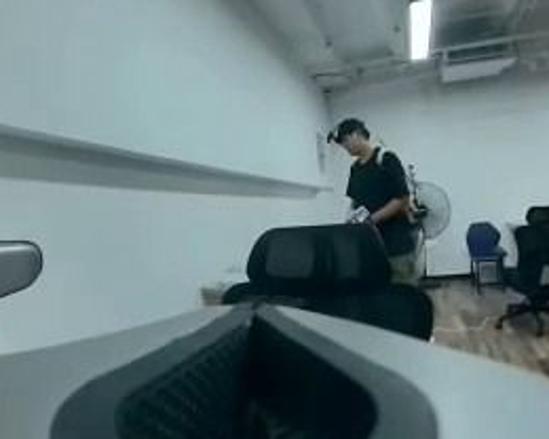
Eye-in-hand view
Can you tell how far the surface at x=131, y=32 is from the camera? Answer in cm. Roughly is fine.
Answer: 123cm
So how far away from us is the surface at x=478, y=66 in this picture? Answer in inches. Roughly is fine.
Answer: 130in
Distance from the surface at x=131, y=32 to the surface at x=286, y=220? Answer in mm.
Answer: 2249mm
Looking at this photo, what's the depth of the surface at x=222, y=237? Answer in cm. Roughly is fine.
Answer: 214cm
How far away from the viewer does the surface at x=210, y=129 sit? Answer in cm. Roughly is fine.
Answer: 182cm
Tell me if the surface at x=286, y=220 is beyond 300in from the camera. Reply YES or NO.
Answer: NO
